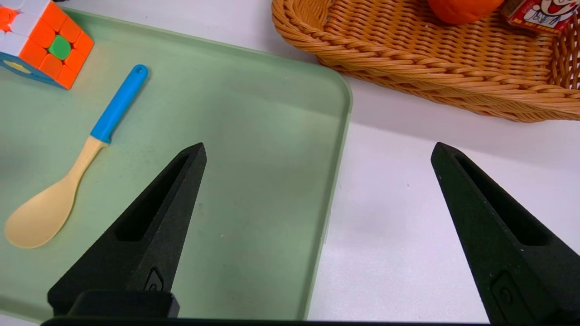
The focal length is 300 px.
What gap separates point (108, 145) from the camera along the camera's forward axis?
267mm

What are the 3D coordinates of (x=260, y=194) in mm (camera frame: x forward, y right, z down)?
(260, -28, 26)

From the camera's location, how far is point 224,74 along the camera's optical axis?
0.938ft

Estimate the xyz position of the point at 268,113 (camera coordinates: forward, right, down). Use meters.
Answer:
(0.277, -0.023, -0.048)

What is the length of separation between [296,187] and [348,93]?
10.1 cm

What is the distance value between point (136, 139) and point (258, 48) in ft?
0.48

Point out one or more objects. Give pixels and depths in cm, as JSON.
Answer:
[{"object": "orange-tan basket", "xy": [435, 81], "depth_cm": 20.0}]

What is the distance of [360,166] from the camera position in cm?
27.0

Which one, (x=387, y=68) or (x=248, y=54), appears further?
(x=248, y=54)

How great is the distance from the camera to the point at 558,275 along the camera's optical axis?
6.2 centimetres

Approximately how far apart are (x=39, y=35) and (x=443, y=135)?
0.36 meters

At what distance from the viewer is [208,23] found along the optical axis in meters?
0.30

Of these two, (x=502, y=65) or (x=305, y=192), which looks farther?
(x=502, y=65)

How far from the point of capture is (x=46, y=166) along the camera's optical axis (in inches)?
10.28

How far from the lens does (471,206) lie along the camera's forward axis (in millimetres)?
87

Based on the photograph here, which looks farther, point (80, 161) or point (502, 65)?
point (502, 65)

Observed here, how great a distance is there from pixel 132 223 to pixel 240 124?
0.20 metres

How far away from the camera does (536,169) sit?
0.897 feet
